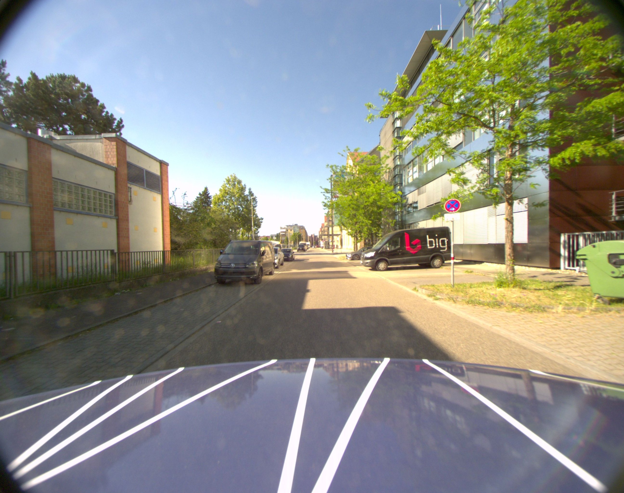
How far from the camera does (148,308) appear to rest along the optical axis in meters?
6.10

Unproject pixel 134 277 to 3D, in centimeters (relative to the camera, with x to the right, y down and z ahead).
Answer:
(-676, 109, 832)

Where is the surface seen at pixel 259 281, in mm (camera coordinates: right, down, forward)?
(-2347, 1433, 9591)

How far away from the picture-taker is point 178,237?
16896mm

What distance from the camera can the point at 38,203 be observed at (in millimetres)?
6520

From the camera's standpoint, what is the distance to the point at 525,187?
5559 mm

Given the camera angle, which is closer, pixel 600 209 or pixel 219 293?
pixel 219 293

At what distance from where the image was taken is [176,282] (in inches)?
401

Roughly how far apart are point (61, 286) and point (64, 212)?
298 cm

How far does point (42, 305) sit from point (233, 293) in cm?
465

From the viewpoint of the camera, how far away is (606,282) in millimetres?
4666

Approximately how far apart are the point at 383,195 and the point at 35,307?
24.1 meters

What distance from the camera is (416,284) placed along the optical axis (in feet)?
29.7

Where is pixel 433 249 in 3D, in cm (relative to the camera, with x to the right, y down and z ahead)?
(714, 1, 1296)

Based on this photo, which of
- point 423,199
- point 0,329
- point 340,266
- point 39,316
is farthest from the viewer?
point 423,199

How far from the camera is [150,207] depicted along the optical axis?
1114 cm

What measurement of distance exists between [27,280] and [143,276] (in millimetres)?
3695

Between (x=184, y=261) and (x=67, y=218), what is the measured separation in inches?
180

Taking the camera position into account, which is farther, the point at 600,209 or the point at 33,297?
the point at 600,209

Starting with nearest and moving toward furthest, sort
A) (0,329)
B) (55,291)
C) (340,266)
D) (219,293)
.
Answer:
(0,329) → (55,291) → (219,293) → (340,266)

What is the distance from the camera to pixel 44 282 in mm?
6573

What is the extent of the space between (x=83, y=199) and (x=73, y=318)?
17.0ft
